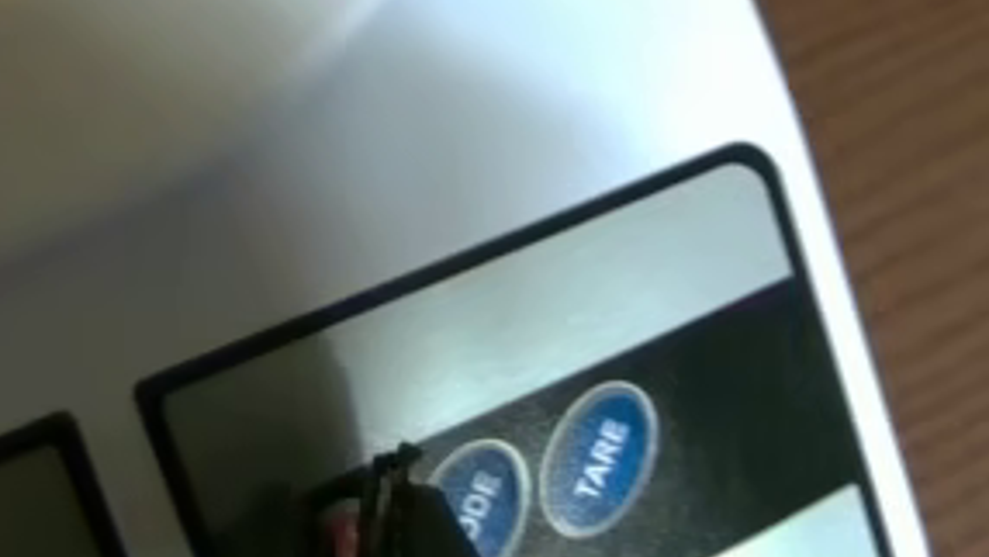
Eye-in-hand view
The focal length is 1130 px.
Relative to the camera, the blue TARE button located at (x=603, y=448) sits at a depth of 0.110 meters.
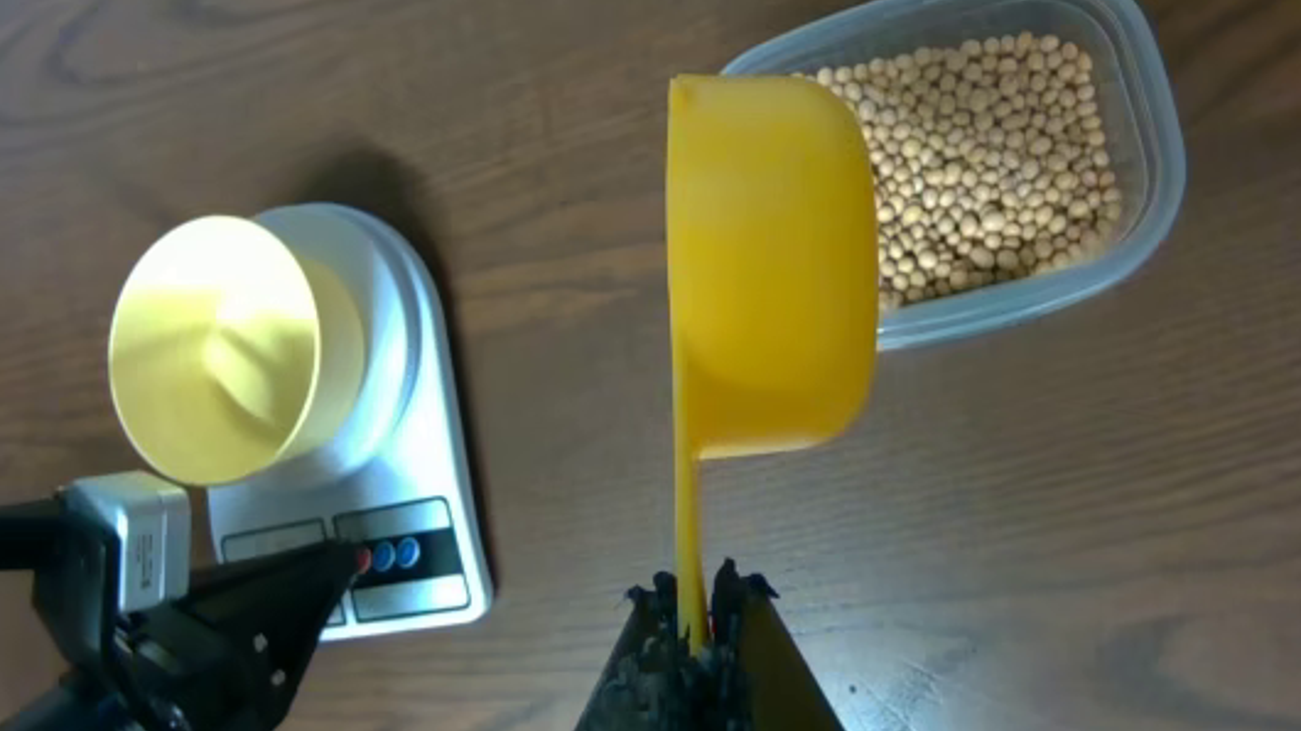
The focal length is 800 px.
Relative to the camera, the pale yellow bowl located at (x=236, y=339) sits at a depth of 0.396 meters.
